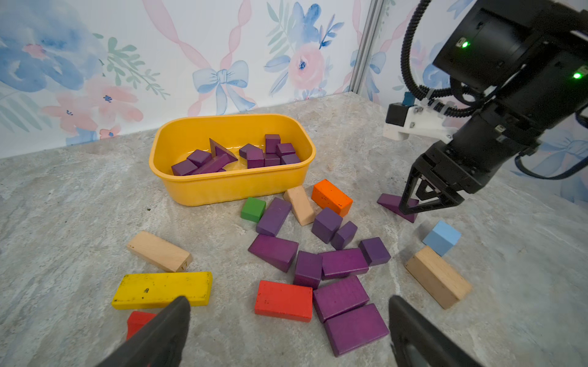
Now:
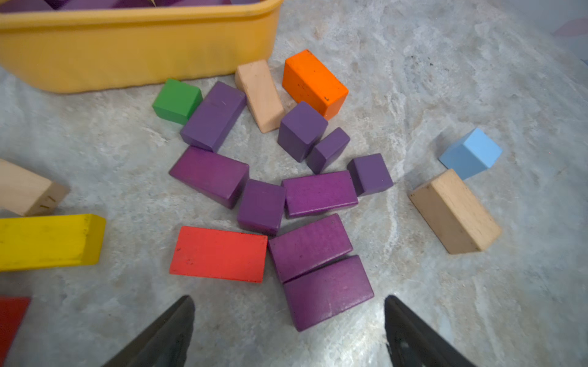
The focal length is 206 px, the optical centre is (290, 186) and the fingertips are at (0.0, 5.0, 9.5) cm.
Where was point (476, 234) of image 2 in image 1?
[452, 288]
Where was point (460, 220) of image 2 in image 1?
[439, 278]
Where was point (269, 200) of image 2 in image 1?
[312, 264]
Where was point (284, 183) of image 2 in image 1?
[319, 255]
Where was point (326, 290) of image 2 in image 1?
[355, 326]
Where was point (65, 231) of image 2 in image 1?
[197, 280]
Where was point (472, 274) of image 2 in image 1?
[466, 326]
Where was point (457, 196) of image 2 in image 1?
[434, 262]
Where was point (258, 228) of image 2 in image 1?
[306, 282]
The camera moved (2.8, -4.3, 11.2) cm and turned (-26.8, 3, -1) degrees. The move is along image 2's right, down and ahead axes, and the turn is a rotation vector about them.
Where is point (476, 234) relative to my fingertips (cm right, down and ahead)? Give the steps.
Match in image 1: (452, 288)
Lens distortion: small
Without the rotation = (452, 288) rotated by (26.8, -3, 1) degrees = (419, 185)
Parallax in x = 419 - 476 = -57 px
Pixels from centre = 419 - 290 = 129 px
Depth = (focal length · move right - pixels from centre · move ahead) / parallax = (206 · 2.8 - 129 · 11.2) / (-57) = (576.8 - 1444.8) / (-57) = -868 / (-57) = 15.2 cm
Right of the camera ≈ 13.8 cm
Down from the camera ≈ 3.3 cm
Offset = (right, down, depth) - fingertips = (13.8, 3.3, 15.2) - (0.0, 5.0, 9.5) = (13.8, -1.7, 5.7) cm
If I closed now, would that point be between the fingertips? no
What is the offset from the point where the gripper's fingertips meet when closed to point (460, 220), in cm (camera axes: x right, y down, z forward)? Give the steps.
Match in image 1: (439, 278)
Lens distortion: small
Without the rotation = (439, 278) rotated by (26.8, -3, 1) degrees = (411, 177)
Parallax in x = 411 - 460 = -49 px
Pixels from centre = 411 - 290 = 121 px
Depth = (focal length · move right - pixels from centre · move ahead) / parallax = (206 · 2.8 - 121 · 11.2) / (-49) = (576.8 - 1355.2) / (-49) = -778.4 / (-49) = 15.9 cm
Right of the camera ≈ 13.2 cm
Down from the camera ≈ 2.5 cm
Offset = (right, down, depth) - fingertips = (13.2, 2.5, 15.9) - (0.0, 5.0, 9.5) = (13.2, -2.5, 6.4) cm
If I closed now, would that point be between the fingertips? no
